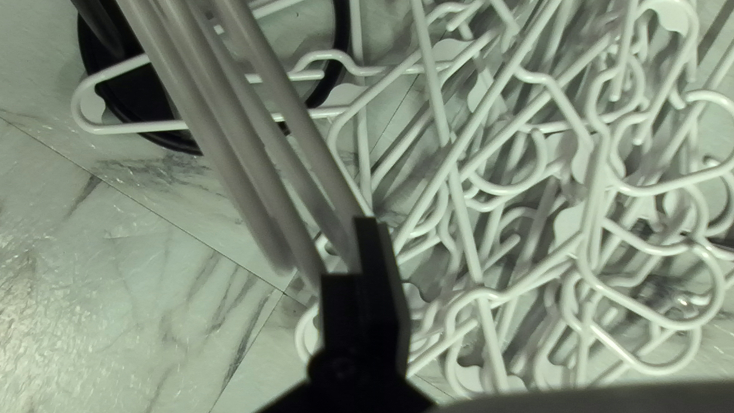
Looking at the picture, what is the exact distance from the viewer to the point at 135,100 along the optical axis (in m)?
0.38

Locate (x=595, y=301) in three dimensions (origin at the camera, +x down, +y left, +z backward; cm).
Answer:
(5.3, -12.6, -38.0)

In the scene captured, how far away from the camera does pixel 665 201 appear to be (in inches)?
15.71

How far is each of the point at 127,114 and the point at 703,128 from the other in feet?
1.10

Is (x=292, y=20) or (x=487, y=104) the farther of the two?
(x=292, y=20)

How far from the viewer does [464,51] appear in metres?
0.39

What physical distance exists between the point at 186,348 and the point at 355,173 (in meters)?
0.14

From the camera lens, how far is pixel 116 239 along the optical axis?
0.37 metres

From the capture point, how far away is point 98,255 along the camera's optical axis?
0.37m

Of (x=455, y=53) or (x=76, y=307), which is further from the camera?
(x=455, y=53)

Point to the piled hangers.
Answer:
(550, 174)

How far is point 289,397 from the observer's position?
10.8 cm

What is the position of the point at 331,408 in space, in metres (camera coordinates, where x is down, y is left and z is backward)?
(0.032, 0.006, -0.101)

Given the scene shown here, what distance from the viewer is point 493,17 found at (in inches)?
15.83

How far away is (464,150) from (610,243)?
0.317 feet

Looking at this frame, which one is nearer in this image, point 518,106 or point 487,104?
point 487,104

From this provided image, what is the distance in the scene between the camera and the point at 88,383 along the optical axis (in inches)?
13.99

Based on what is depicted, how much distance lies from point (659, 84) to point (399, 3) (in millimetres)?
159
